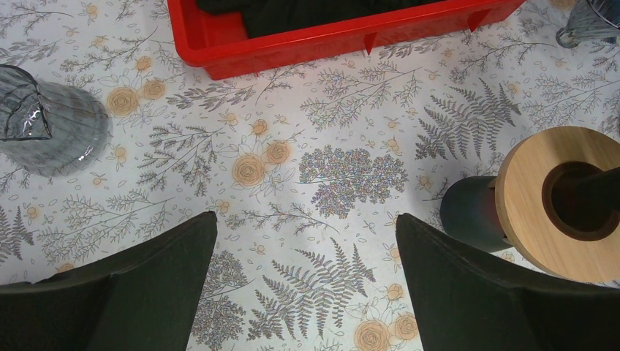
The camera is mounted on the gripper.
the point at (501, 41) z-depth (inches): 17
viewer distance to the point at (96, 251) (inches): 14
true distance the point at (314, 29) to the point at (501, 41) (inches): 11
proximity winner the point at (314, 29) vs the point at (486, 28): point at (314, 29)
the point at (246, 163) depth (inches): 15
